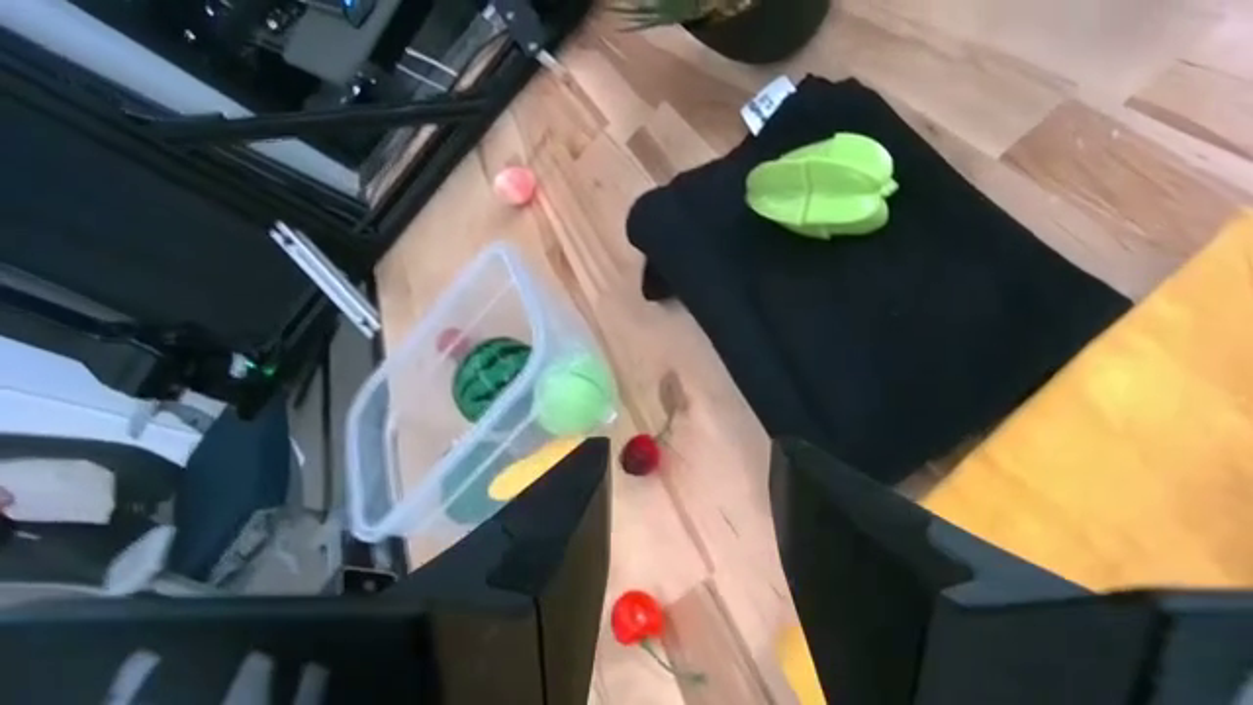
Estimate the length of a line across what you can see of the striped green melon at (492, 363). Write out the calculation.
True span: about 5.3 cm
Endpoints: (457, 404), (514, 340)
Span in pixels = sqrt((514 - 457)^2 + (404 - 340)^2) = 86 px
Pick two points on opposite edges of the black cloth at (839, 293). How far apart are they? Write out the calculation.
True span: about 14.0 cm
Endpoints: (738, 384), (964, 181)
Span in pixels = sqrt((964 - 738)^2 + (384 - 181)^2) = 304 px
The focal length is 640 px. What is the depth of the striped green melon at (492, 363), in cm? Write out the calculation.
Depth = focal length * true span / span in pixels = 640 * 5.3 / 86 = 39.4 cm
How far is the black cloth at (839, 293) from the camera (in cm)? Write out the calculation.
Depth = focal length * true span / span in pixels = 640 * 14.0 / 304 = 29.5 cm
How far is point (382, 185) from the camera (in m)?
0.767
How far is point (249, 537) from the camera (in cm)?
156.9
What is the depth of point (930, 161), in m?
0.307
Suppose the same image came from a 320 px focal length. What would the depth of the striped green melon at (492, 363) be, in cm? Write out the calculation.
Depth = focal length * true span / span in pixels = 320 * 5.3 / 86 = 19.7 cm
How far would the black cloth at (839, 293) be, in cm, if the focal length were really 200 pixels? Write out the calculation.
Depth = focal length * true span / span in pixels = 200 * 14.0 / 304 = 9.2 cm
